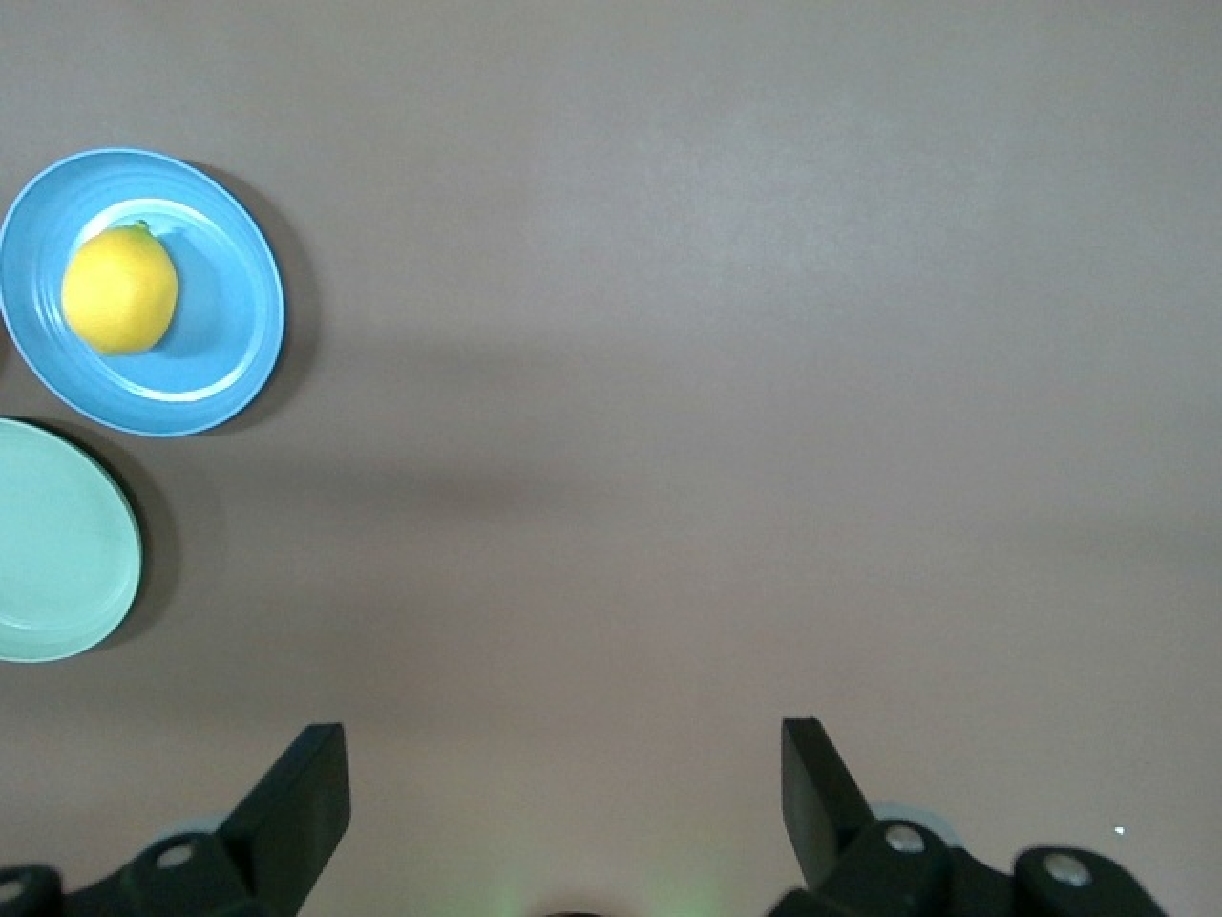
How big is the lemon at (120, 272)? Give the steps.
Actual size ≈ 8.3 cm
Edges: (120, 228), (120, 354)
Apparent size = 354 - 228 = 126 px
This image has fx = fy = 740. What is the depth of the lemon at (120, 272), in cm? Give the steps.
Distance from the camera = focal length * actual size / apparent size = 740 * 8.3 / 126 = 48.7 cm
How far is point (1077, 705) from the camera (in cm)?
61.8
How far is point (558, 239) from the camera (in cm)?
52.8
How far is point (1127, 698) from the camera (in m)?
0.61
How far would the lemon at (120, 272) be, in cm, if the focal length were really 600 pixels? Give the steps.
Distance from the camera = focal length * actual size / apparent size = 600 * 8.3 / 126 = 39.5 cm
